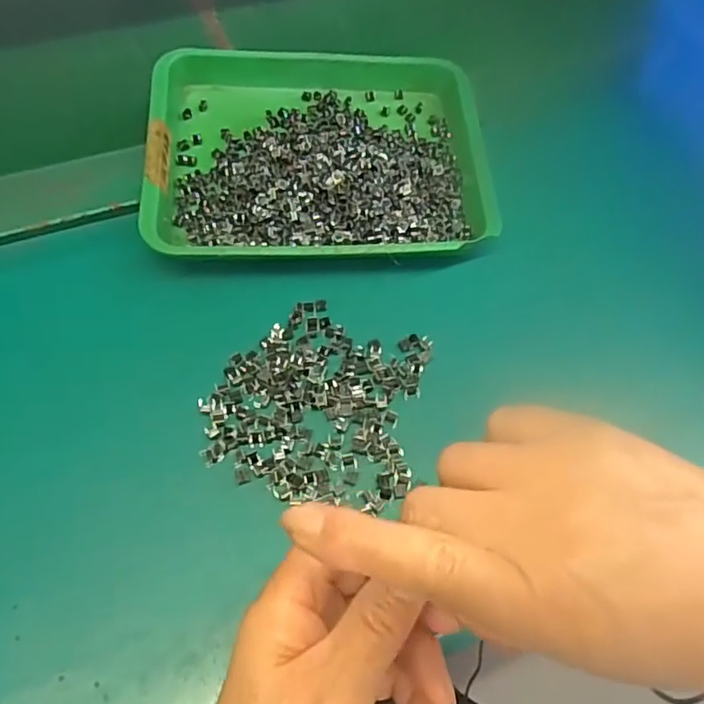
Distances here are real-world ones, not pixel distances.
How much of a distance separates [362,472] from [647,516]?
0.150 metres

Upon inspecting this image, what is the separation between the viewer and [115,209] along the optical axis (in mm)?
370

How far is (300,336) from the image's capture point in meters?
0.333

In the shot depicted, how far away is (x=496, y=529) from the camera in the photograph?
173 millimetres

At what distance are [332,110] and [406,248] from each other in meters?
0.133

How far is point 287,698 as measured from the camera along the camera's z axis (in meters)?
0.185

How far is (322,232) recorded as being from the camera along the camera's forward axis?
0.348 m

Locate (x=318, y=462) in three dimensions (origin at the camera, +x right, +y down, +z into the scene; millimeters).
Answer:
(-17, 56, 296)

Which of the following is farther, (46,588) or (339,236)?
(46,588)

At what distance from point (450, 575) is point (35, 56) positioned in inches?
19.83

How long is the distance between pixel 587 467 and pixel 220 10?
0.482 m

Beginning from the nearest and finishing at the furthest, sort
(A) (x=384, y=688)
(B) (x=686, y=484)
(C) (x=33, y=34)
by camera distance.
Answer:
(B) (x=686, y=484), (A) (x=384, y=688), (C) (x=33, y=34)

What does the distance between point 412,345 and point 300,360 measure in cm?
6.5

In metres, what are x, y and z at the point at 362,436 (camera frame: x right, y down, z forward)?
(0.005, 0.044, 0.301)

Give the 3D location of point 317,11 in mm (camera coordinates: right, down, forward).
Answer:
(-29, -286, 489)

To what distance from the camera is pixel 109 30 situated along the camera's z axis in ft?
1.588

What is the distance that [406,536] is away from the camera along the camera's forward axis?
0.161 meters

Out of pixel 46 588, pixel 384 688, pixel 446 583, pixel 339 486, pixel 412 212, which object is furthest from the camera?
pixel 46 588

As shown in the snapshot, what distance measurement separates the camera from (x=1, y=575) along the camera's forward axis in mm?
705

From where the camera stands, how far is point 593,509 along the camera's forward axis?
0.167 m

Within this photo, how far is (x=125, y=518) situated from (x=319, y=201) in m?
0.589

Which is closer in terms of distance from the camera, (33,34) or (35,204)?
(35,204)

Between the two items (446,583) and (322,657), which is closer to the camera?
(446,583)
